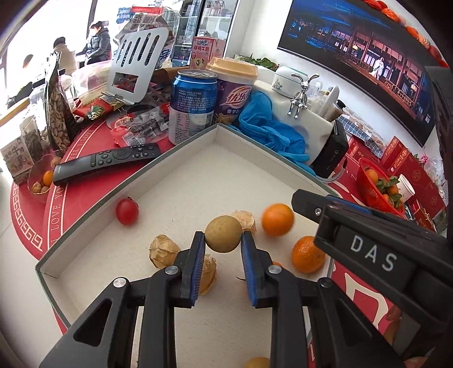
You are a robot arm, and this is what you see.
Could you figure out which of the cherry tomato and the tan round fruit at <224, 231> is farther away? the cherry tomato
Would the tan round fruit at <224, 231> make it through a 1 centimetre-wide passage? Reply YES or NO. NO
